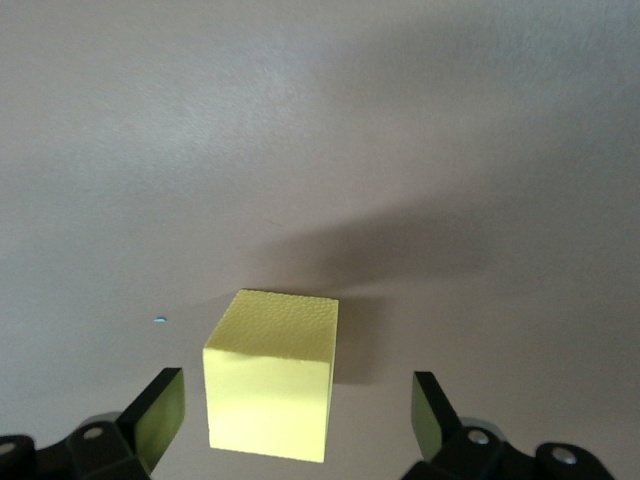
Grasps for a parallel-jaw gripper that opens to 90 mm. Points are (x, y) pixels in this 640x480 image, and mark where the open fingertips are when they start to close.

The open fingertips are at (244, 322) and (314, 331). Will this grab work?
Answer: No

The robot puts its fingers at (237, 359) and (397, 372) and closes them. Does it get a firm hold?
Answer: No

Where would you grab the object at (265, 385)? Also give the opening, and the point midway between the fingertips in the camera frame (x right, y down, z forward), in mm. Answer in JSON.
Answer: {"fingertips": [[198, 343], [361, 369]], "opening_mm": 90, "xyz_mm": [-24, 61, 210]}

